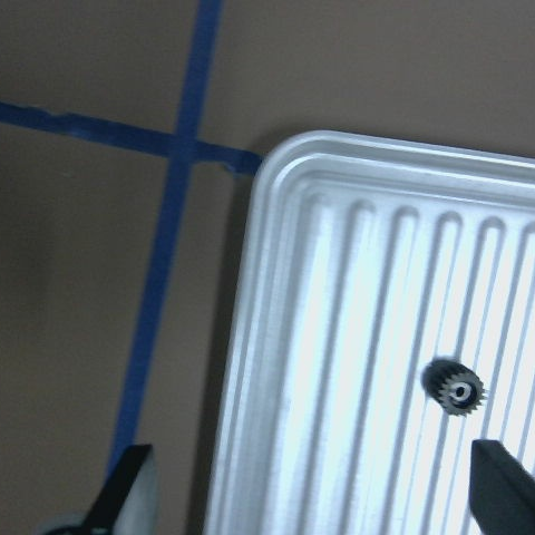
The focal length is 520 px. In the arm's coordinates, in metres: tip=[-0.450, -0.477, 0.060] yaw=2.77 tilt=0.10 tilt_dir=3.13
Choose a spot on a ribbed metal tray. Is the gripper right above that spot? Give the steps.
Ribbed metal tray: at (336, 333)
Spot straight below the gripper: (286, 396)
Error right in the picture ≈ 0.022 m
Error up in the picture ≈ 0.027 m
Picture right, in the arm's axes = (cos(yaw), sin(yaw)) = (cos(2.77), sin(2.77)) = (-0.932, 0.363)
Picture up, in the arm's axes = (-sin(yaw), cos(yaw)) = (-0.363, -0.932)
Move = error right × picture right + error up × picture up = 0.022 × (-0.932, 0.363) + 0.027 × (-0.363, -0.932) = (-0.030, -0.017) m
New position = tip + move = (-0.450, -0.477) + (-0.030, -0.017) = (-0.480, -0.494) m
Length of the move = √((-0.030)² + (-0.017)²) = 0.034 m
Lined up (within 0.02 m)? 0.034 ≥ 0.02, so no
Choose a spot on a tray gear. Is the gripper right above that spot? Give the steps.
Tray gear: at (457, 390)
Spot straight below the gripper: (286, 396)
Error right in the picture ≈ 0.077 m
Error up in the picture ≈ -0.002 m
Picture right, in the arm's axes = (cos(yaw), sin(yaw)) = (cos(2.77), sin(2.77)) = (-0.932, 0.363)
Picture up, in the arm's axes = (-sin(yaw), cos(yaw)) = (-0.363, -0.932)
Move = error right × picture right + error up × picture up = 0.077 × (-0.932, 0.363) + (-0.002) × (-0.363, -0.932) = (-0.071, 0.030) m
New position = tip + move = (-0.450, -0.477) + (-0.071, 0.030) = (-0.521, -0.447) m
Length of the move = √((-0.071)² + 0.030²) = 0.077 m
Lined up (within 0.02 m)? 0.077 ≥ 0.02, so no
